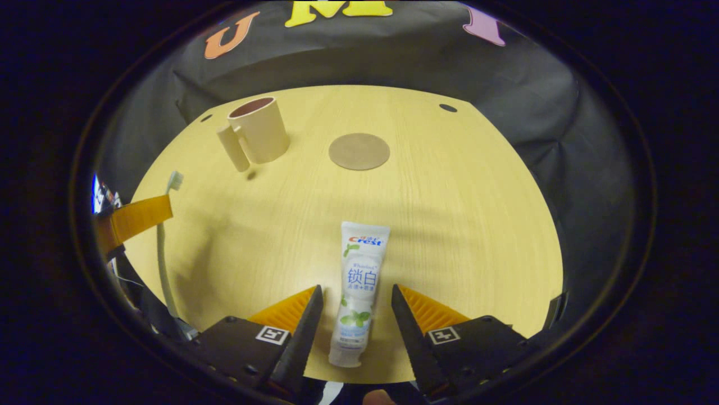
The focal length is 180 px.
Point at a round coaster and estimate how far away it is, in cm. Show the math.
Location: (358, 149)
Opposite edges: (328, 151), (389, 151)
Apparent size = 389 - 328 = 61 px
Actual size: about 9.2 cm
Distance = focal length * actual size / apparent size = 180 * 9.2 / 61 = 27.1 cm
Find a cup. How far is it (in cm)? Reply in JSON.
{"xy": [253, 134], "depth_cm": 20.0}
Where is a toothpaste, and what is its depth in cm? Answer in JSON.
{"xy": [365, 238], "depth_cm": 16.4}
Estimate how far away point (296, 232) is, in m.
0.184
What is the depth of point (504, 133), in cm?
50.4
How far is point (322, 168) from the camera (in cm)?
23.9
